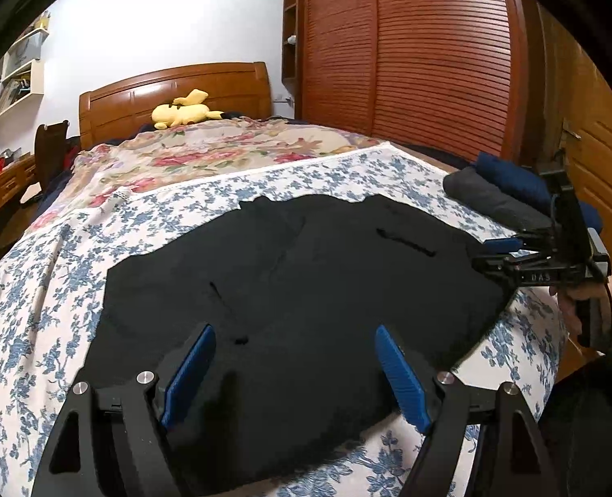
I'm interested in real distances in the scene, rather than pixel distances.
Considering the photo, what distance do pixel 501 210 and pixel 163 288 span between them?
579 mm

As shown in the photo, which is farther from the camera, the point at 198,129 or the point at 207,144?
the point at 198,129

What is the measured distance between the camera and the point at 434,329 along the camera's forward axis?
16.2 cm

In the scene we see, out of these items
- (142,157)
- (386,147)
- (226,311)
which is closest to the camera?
(226,311)

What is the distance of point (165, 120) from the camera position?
1169mm

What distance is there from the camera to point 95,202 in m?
0.476

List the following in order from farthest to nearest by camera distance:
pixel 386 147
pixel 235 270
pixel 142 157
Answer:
pixel 142 157 > pixel 386 147 > pixel 235 270

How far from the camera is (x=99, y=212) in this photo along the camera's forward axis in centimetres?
38.0

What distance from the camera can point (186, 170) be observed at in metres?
0.641

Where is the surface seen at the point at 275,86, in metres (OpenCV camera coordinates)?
(-0.218, -1.281, 1.665)

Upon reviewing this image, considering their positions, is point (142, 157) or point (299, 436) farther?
point (142, 157)

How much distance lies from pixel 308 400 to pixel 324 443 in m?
0.027

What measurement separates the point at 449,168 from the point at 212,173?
65.3 cm

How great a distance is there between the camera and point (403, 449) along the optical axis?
113 millimetres

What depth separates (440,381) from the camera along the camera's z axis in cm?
6.8

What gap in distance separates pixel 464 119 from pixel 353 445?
0.934 m

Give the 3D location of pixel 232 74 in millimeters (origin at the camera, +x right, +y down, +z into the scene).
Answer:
(-499, -1248, 1417)

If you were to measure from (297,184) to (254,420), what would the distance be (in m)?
0.479

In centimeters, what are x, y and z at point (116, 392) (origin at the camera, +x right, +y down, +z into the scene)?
(-6.4, 4.8, 5.6)

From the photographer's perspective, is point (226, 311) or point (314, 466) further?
point (226, 311)

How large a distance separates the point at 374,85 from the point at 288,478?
4.156 ft

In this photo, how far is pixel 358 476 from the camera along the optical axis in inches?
3.98

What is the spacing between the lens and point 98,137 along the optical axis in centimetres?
107.3
